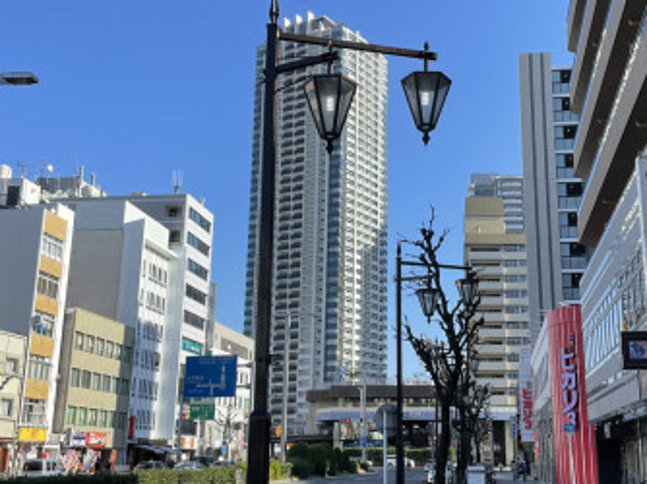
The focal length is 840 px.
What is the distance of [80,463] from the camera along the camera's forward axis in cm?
6846

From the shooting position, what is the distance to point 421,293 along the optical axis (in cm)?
2237

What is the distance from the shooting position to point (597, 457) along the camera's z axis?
132 ft

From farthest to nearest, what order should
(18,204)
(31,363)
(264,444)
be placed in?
1. (18,204)
2. (31,363)
3. (264,444)

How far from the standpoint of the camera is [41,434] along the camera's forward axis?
205 feet

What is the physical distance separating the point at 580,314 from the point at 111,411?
4643 centimetres

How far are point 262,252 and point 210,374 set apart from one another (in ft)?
154

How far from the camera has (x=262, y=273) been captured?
719 cm

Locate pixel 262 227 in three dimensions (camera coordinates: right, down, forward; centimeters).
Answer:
(-51, -13, 722)

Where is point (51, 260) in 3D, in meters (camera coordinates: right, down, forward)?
(-21.70, 1.41, 69.55)

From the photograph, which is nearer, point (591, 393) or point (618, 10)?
point (618, 10)

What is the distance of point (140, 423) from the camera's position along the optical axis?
81.7 metres

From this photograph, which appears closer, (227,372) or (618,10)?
(618,10)

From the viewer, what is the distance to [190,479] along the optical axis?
154 ft

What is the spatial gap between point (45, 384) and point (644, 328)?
5283 centimetres

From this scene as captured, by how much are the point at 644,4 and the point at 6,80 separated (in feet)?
61.8

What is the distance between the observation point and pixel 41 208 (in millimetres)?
69808

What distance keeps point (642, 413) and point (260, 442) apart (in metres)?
21.2

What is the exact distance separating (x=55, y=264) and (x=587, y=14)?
49172 millimetres

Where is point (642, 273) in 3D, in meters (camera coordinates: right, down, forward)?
(8.43, 0.85, 21.85)

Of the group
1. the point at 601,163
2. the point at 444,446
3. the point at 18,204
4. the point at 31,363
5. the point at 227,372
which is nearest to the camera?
the point at 444,446

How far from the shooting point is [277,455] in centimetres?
7019

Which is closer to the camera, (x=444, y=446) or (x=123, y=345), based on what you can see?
(x=444, y=446)
